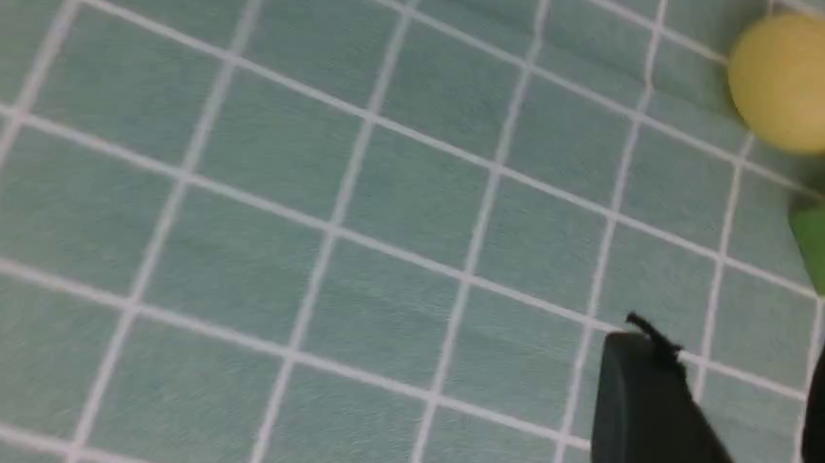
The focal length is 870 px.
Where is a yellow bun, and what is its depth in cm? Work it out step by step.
Position in the image: (802, 93)
Endpoints: (799, 14), (799, 152)
Span in the image = 152 - 14 = 138 px
Actual span ≈ 5.1 cm
Depth = focal length × actual span / span in the image = 870 × 5.1 / 138 = 32.2 cm
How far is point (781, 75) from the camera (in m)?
0.314
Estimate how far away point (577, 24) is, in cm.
32.0
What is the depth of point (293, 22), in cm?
27.9
